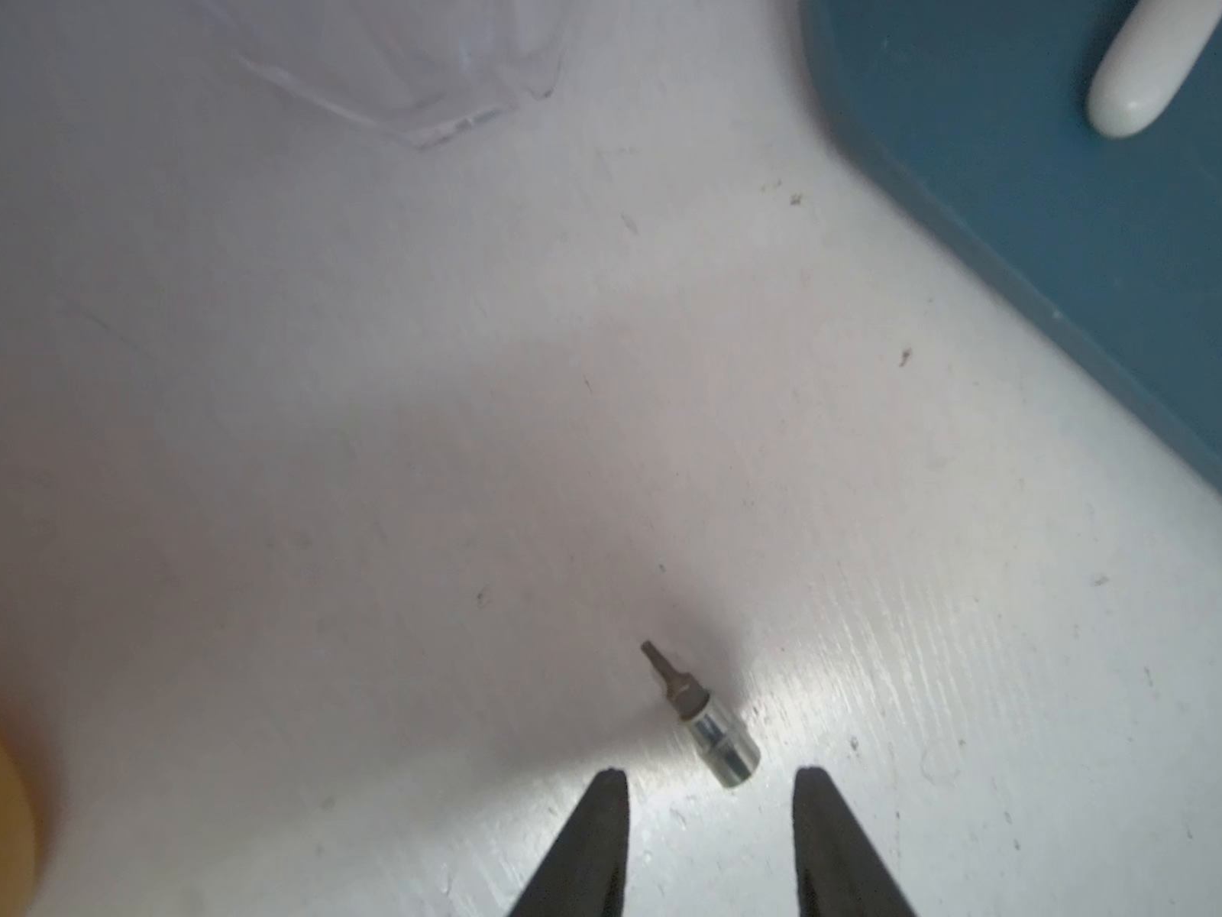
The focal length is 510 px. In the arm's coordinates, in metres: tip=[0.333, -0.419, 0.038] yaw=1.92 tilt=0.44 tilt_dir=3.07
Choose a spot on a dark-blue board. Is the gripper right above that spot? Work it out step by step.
Dark-blue board: pixel (1179, 246)
Where the gripper would land: (650, 715)
Offset right in the picture: about 0.129 m
Offset up in the picture: about 0.101 m
Picture right, in the arm's axes = (cos(yaw), sin(yaw)) = (cos(1.92), sin(1.92)) = (-0.342, 0.940)
Picture up, in the arm's axes = (-sin(yaw), cos(yaw)) = (-0.940, -0.342)
Move = offset right * picture right + offset up * picture up = 0.129 * (-0.342, 0.940) + 0.101 * (-0.940, -0.342) = (-0.139, 0.087) m
Goal = tip + move = (0.333, -0.419) + (-0.139, 0.087) = (0.194, -0.332) m
Distance to move = sqrt((-0.139)^2 + 0.087^2) = 0.164 m
Lined up (within 0.02 m)? 0.164 >= 0.02, so no
